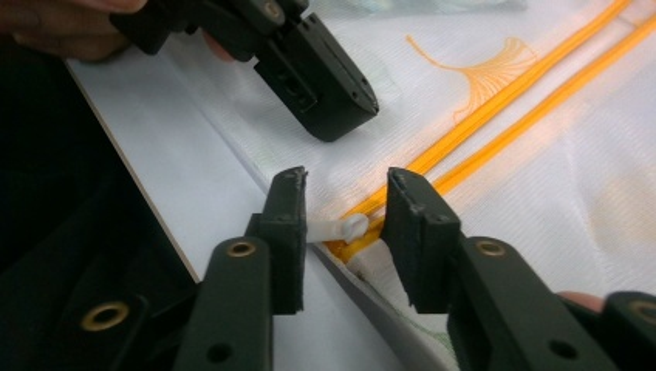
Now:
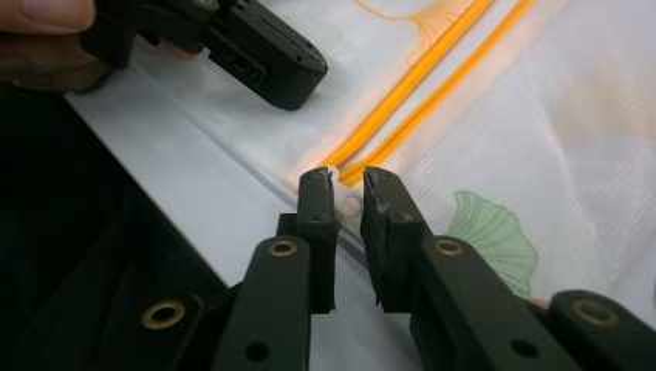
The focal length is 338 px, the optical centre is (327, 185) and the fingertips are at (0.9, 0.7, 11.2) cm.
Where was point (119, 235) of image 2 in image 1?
[90, 220]
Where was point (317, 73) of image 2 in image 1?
[368, 113]
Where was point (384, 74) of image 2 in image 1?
[428, 126]
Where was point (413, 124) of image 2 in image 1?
[449, 184]
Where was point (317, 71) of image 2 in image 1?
[369, 112]
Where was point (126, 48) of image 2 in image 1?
[161, 35]
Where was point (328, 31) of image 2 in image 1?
[375, 63]
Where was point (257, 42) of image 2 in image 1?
[314, 66]
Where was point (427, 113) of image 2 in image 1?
[466, 177]
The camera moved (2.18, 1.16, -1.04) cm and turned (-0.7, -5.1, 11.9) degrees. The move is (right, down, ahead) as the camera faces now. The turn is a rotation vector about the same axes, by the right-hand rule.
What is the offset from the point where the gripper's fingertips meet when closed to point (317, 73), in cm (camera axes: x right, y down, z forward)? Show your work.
In image 1: (368, 113)
Lens distortion: small
Without the rotation = (368, 113) rotated by (0.7, 5.1, -11.9) degrees = (382, 98)
Parallax in x = 382 - 317 = 65 px
Pixels from centre = 382 - 327 = 55 px
Depth = (focal length × move right - pixels from centre × move ahead) / parallax = (338 × 2.18 - 55 × (-1.04)) / 65 = (736.84 - (-57.2)) / 65 = 794.04 / 65 = 12.2 cm
Right of the camera = (x - centre x) × depth / focal length = (317 - 327) × 12.2 / 338 = -0.4 cm
Down from the camera = (y - centre y) × depth / focal length = (73 - 185) × 12.2 / 338 = -4.0 cm
Offset = (right, down, depth) - fingertips = (-0.4, -4.0, 12.2) - (0.9, 0.7, 11.2) = (-1.3, -4.7, 1.0) cm
Would the fingertips close on that exact spot? no
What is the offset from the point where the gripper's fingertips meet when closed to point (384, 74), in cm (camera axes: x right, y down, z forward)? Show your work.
In image 1: (428, 126)
Lens distortion: small
Without the rotation = (428, 126) rotated by (0.7, 5.1, -11.9) degrees = (446, 97)
Parallax in x = 446 - 384 = 62 px
Pixels from centre = 446 - 327 = 119 px
Depth = (focal length × move right - pixels from centre × move ahead) / parallax = (338 × 2.18 - 119 × (-1.04)) / 62 = (736.84 - (-123.76)) / 62 = 860.6 / 62 = 13.9 cm
Right of the camera = (x - centre x) × depth / focal length = (384 - 327) × 13.9 / 338 = 2.3 cm
Down from the camera = (y - centre y) × depth / focal length = (74 - 185) × 13.9 / 338 = -4.6 cm
Offset = (right, down, depth) - fingertips = (2.3, -4.6, 13.9) - (0.9, 0.7, 11.2) = (1.4, -5.3, 2.7) cm
Would the fingertips close on that exact spot? no
